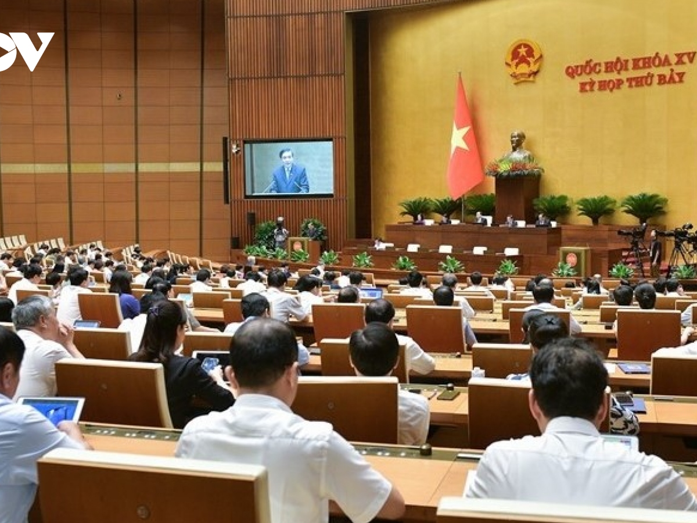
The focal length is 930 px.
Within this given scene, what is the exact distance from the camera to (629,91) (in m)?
18.3

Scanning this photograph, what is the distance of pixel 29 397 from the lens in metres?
3.71

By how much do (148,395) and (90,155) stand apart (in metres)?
20.7

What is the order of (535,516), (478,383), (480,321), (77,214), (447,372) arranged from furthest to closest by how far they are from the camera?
(77,214) > (480,321) > (447,372) > (478,383) > (535,516)

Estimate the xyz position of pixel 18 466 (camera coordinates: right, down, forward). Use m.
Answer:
(-0.89, 0.56, 2.53)

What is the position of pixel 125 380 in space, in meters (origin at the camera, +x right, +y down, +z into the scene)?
(-0.88, 0.47, 3.70)

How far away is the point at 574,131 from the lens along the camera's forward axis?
62.5 feet

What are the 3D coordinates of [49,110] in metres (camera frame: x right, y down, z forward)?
(-7.39, -3.74, 23.10)

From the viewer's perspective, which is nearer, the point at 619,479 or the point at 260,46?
the point at 619,479

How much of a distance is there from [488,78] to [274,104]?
16.2 ft

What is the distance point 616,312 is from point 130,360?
4230mm

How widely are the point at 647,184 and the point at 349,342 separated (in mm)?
15144

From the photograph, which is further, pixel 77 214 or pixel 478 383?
pixel 77 214

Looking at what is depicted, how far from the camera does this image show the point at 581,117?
62.2ft

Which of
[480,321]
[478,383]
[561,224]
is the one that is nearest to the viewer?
[478,383]

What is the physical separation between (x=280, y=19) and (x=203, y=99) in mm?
3405

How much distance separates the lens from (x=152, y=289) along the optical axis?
864 cm

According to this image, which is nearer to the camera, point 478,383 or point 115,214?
point 478,383

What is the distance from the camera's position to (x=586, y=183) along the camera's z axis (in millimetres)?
18914

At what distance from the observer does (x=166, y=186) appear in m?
23.6

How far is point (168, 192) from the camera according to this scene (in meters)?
23.7

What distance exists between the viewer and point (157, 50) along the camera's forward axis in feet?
76.5

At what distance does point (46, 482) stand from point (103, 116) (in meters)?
22.2
